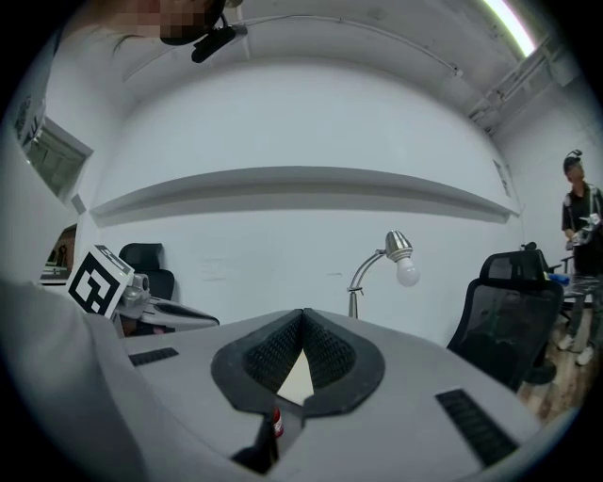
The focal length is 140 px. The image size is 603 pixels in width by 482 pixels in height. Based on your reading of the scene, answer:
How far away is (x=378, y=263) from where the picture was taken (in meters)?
0.742

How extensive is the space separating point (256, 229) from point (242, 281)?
0.284m

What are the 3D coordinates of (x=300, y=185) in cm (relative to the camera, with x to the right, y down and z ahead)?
(-1.8, -31.0, 78.2)

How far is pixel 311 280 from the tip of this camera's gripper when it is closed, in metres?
0.628

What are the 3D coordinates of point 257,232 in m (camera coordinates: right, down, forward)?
(-0.242, -0.042, 0.735)

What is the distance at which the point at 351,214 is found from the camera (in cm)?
77.5

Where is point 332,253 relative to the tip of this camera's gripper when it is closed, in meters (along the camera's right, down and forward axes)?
(0.160, 0.019, 0.631)

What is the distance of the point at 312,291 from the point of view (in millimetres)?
706

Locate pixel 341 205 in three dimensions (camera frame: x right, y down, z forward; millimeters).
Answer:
(217, -195, 779)

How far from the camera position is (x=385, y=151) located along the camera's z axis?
675 mm

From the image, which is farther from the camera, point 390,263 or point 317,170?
point 390,263

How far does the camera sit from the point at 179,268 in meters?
0.680

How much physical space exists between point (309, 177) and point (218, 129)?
64.1 centimetres

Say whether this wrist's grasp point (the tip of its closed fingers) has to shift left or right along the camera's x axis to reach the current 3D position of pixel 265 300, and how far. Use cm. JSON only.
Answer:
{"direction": "left", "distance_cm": 18.9}

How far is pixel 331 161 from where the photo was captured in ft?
2.096

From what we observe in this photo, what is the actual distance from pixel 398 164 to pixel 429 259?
64.3cm

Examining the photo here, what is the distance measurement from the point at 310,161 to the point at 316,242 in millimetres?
408

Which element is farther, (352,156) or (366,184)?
(366,184)

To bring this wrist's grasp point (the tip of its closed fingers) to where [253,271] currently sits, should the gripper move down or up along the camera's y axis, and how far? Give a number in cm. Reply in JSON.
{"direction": "down", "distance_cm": 11.1}

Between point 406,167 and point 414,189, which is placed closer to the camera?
point 406,167

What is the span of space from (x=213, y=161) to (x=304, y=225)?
0.597m

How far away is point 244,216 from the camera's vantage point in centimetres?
74.4

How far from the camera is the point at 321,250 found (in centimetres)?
73.7

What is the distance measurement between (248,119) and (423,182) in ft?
3.709

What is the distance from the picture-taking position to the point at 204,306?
2.173 feet
